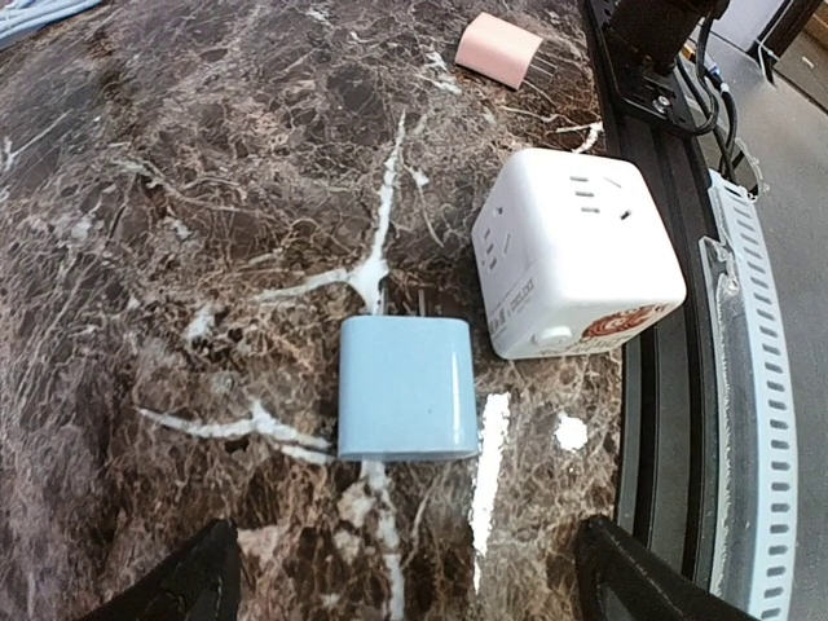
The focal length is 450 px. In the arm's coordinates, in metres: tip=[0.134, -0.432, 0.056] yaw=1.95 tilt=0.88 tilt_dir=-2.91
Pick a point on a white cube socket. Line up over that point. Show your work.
White cube socket: at (576, 252)
Going straight down, the gripper lands at: (389, 537)
Error right in the picture ≈ 0.047 m
Error up in the picture ≈ 0.076 m
Picture right, in the arm's axes = (cos(yaw), sin(yaw)) = (cos(1.95), sin(1.95)) = (-0.370, 0.929)
Picture up, in the arm's axes = (-sin(yaw), cos(yaw)) = (-0.929, -0.370)
Move = error right · picture right + error up · picture up = 0.047 · (-0.370, 0.929) + 0.076 · (-0.929, -0.370) = (-0.088, 0.016) m
Target = tip + move = (0.134, -0.432) + (-0.088, 0.016) = (0.046, -0.416) m
Distance to move = √((-0.088)² + 0.016²) = 0.089 m
Already lined up (within 0.02 m)? 0.089 ≥ 0.02, so no
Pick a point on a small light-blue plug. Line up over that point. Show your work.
Small light-blue plug: at (405, 388)
Going straight down, the gripper lands at: (389, 537)
Error right in the picture ≈ 0.002 m
Error up in the picture ≈ 0.045 m
Picture right, in the arm's axes = (cos(yaw), sin(yaw)) = (cos(1.95), sin(1.95)) = (-0.370, 0.929)
Picture up, in the arm's axes = (-sin(yaw), cos(yaw)) = (-0.929, -0.370)
Move = error right · picture right + error up · picture up = 0.002 · (-0.370, 0.929) + 0.045 · (-0.929, -0.370) = (-0.043, -0.015) m
Target = tip + move = (0.134, -0.432) + (-0.043, -0.015) = (0.091, -0.447) m
Distance to move = √((-0.043)² + (-0.015)²) = 0.046 m
Already lined up (within 0.02 m)? 0.046 ≥ 0.02, so no
